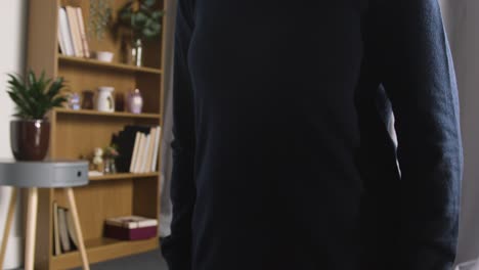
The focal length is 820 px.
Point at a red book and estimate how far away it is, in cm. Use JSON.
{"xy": [130, 232], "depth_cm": 422.7}
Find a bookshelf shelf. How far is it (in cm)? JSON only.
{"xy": [105, 114], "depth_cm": 408.9}
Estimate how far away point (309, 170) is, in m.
1.90
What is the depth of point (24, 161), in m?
3.53
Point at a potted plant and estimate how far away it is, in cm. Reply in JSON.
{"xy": [33, 114], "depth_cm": 355.1}
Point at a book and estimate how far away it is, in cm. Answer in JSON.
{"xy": [56, 231], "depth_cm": 385.8}
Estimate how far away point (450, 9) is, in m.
3.54
